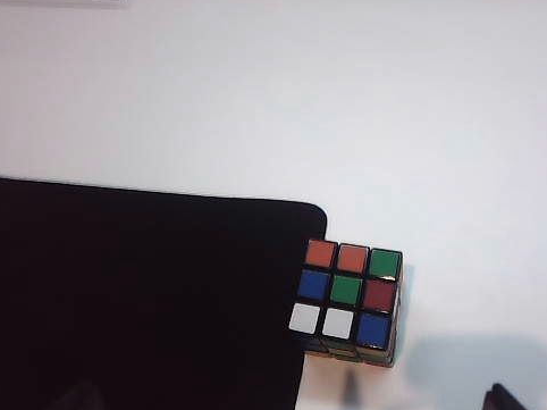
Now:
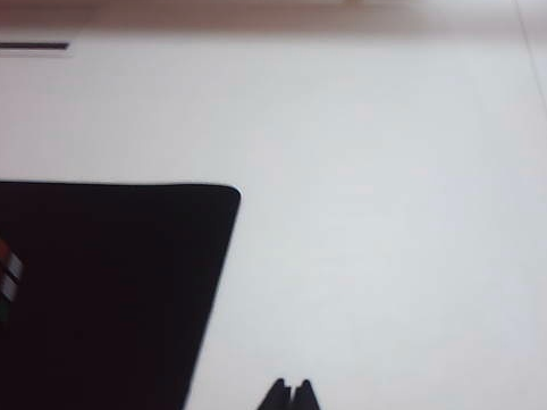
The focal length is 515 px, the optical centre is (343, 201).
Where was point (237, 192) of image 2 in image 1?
[320, 210]
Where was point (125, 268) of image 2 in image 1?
[203, 306]
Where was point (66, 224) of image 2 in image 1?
[137, 243]
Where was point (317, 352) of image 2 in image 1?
out of view
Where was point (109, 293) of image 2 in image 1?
[188, 338]
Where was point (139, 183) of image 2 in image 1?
[211, 191]
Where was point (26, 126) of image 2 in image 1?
[86, 106]
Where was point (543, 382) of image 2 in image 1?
out of view
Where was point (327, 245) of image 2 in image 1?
[427, 290]
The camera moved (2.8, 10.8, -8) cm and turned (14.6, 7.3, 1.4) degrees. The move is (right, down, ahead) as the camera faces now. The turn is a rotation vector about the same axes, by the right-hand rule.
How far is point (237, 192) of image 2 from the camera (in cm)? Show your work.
Match in image 1: (320, 210)
Lens distortion: small
With the camera's turn undone = (320, 210) rotated by (-14.6, -7.3, -1.4) degrees = (253, 348)
Shift in y = 348 - 192 = 156 px
Pixels from centre = 348 - 201 = 147 px
Depth = (focal length * move down - pixels from centre * move ahead) / shift = (515 * 10.8 - 147 * (-8)) / 156 = (5562 - (-1176)) / 156 = 6738 / 156 = 43.2 cm
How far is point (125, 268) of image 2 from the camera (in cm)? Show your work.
Match in image 1: (203, 306)
Lens distortion: small
With the camera's turn undone = (203, 306) rotated by (-14.6, -7.3, -1.4) degrees = (117, 468)
Shift in y = 468 - 268 = 200 px
Pixels from centre = 468 - 201 = 267 px
Depth = (focal length * move down - pixels from centre * move ahead) / shift = (515 * 10.8 - 267 * (-8)) / 200 = (5562 - (-2136)) / 200 = 7698 / 200 = 38.5 cm
